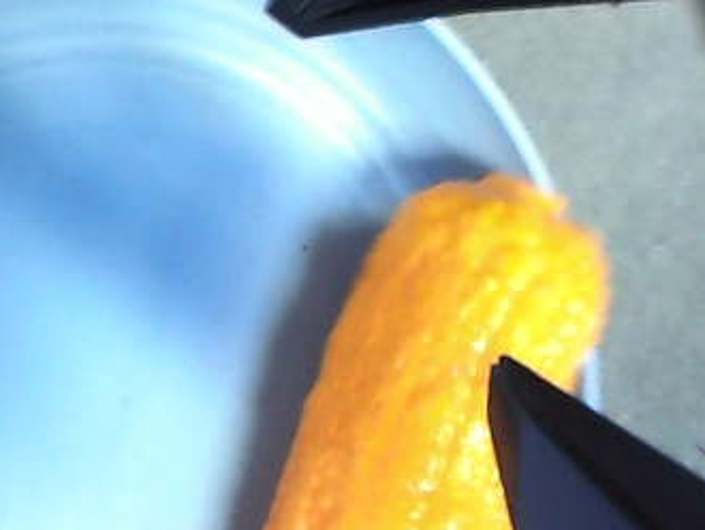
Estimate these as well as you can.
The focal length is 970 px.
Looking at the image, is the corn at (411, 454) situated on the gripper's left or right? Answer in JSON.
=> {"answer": "right"}
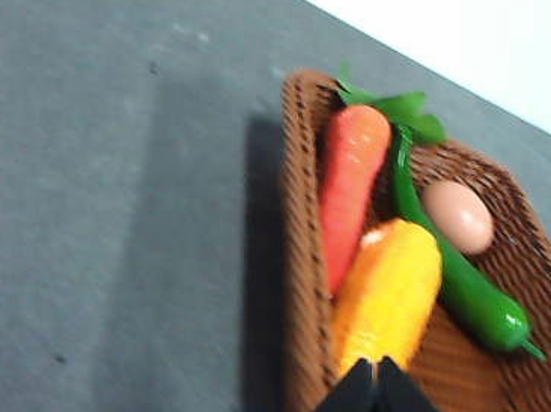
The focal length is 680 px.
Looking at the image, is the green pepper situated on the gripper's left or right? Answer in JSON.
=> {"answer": "right"}
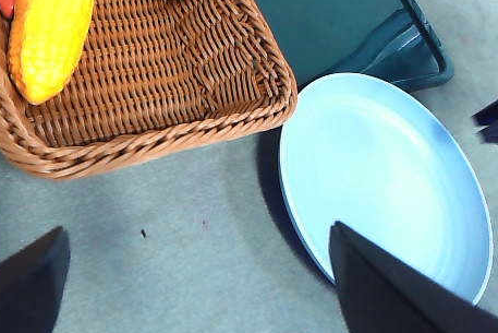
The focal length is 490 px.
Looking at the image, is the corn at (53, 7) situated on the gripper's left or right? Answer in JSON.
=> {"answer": "left"}
